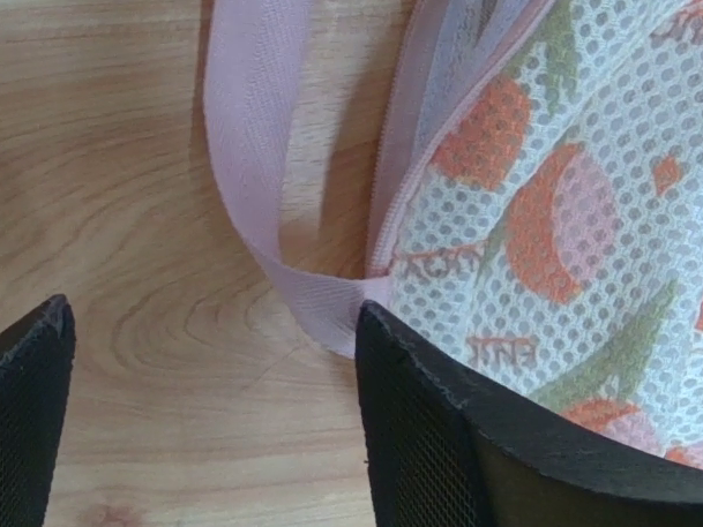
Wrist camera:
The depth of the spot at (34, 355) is 11 cm.
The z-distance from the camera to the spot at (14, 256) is 15 cm.
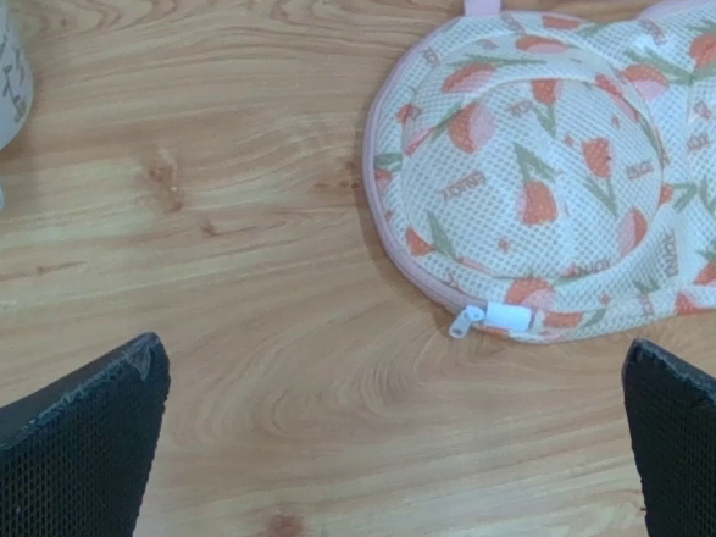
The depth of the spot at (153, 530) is 34 cm.
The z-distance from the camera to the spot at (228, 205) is 39 cm.
